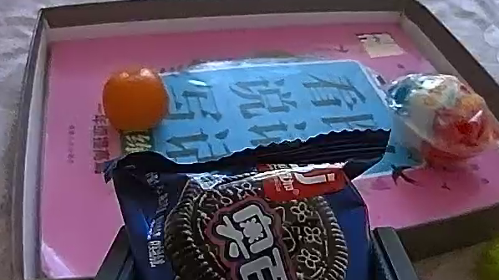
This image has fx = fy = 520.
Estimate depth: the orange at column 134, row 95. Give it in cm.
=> 29.1 cm.
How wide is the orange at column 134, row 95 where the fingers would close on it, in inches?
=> 1.5 in.
